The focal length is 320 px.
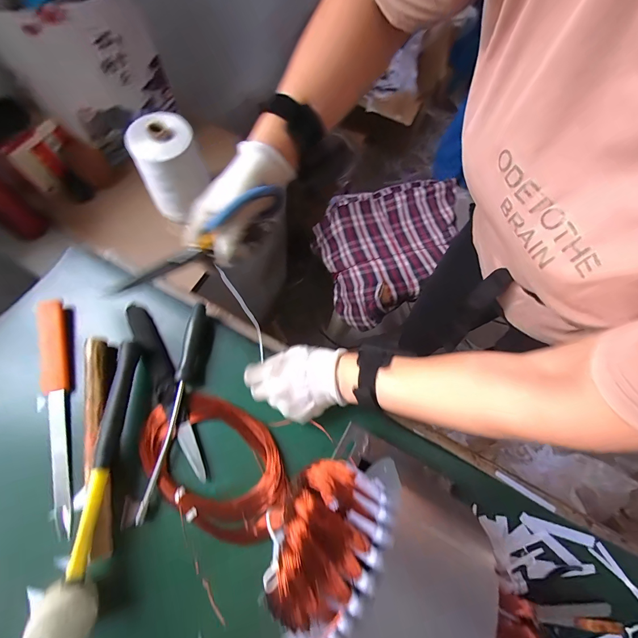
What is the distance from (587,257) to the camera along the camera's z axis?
196mm

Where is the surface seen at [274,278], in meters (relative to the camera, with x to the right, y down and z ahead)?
(-0.178, -0.160, 1.268)

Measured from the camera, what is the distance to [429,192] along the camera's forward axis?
87.8 centimetres

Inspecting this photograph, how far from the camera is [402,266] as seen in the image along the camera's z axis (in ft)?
2.600

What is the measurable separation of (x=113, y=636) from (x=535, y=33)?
627 millimetres

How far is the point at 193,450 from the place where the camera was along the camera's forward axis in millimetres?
368

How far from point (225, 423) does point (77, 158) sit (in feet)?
2.109

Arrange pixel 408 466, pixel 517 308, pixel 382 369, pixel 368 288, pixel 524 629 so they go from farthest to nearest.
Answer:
pixel 368 288 → pixel 517 308 → pixel 408 466 → pixel 382 369 → pixel 524 629

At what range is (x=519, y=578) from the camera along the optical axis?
358 mm

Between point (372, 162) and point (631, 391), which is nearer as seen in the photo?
point (631, 391)

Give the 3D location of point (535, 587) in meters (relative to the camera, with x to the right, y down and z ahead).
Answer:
(0.244, 0.303, 0.357)

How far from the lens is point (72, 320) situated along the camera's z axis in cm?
43.1

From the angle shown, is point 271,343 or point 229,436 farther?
point 271,343

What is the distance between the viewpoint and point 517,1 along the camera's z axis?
0.592 ft

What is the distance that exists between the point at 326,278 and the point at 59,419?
1059mm

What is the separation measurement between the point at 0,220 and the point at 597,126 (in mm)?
813

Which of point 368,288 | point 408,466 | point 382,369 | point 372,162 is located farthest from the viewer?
point 372,162

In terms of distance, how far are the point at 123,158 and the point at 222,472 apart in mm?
686

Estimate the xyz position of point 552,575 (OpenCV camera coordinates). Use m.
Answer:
(0.267, 0.294, 0.362)

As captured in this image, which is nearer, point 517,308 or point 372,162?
point 517,308

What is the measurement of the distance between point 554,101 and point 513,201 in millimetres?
59

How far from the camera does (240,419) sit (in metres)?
0.390

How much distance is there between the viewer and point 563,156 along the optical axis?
0.624ft
